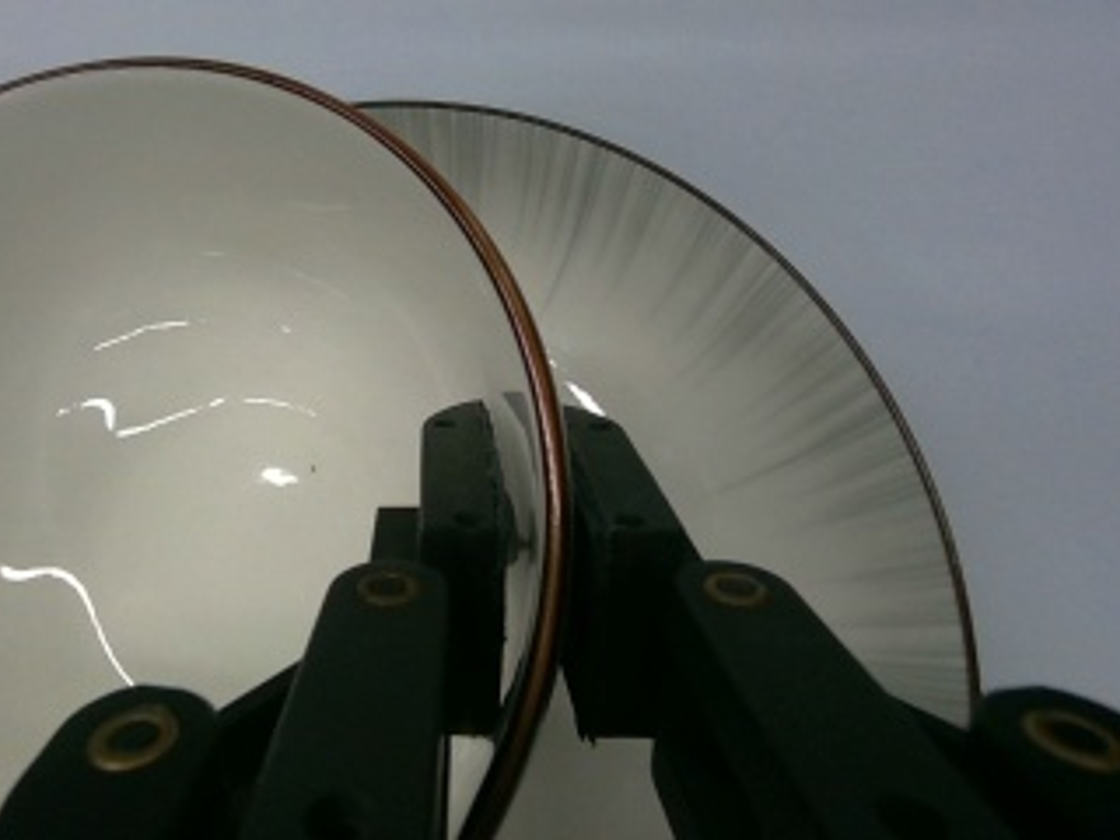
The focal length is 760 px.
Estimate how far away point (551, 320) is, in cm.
14.2
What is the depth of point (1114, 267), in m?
0.131
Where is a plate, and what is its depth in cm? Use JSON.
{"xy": [778, 404], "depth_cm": 12.3}
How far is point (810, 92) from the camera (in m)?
0.150
